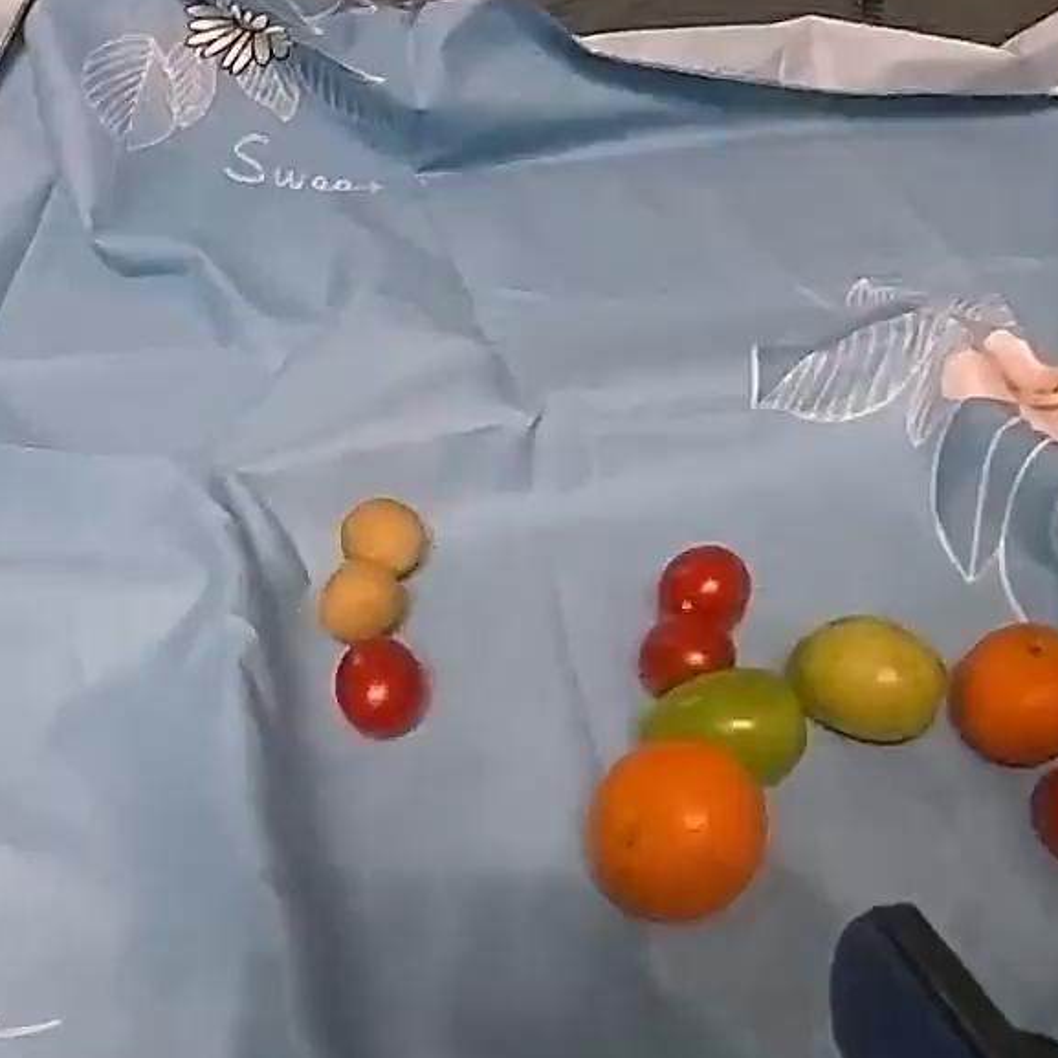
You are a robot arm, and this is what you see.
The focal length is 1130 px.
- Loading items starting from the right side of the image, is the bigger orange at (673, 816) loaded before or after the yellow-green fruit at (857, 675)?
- After.
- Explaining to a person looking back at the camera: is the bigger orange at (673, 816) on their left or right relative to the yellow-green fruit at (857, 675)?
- Right.
